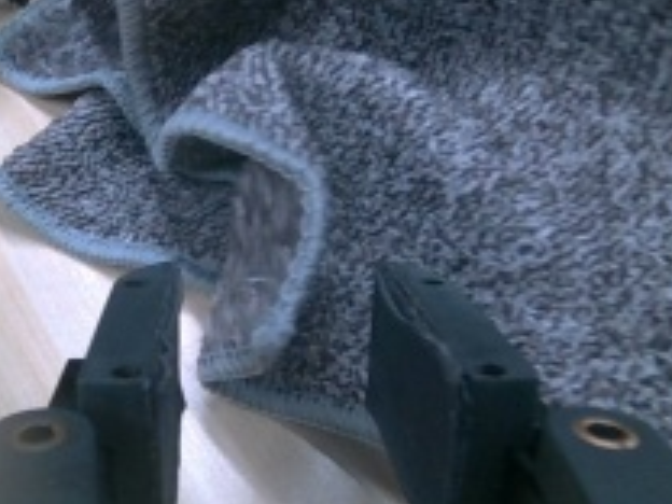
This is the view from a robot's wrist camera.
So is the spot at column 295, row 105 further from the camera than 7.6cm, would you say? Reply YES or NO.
YES
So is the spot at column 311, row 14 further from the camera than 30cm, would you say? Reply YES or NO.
NO
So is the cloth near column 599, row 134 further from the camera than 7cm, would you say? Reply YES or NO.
YES
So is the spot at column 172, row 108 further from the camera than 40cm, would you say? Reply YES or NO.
NO
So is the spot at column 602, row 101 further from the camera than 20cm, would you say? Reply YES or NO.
NO
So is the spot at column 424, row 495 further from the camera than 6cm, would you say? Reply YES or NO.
YES
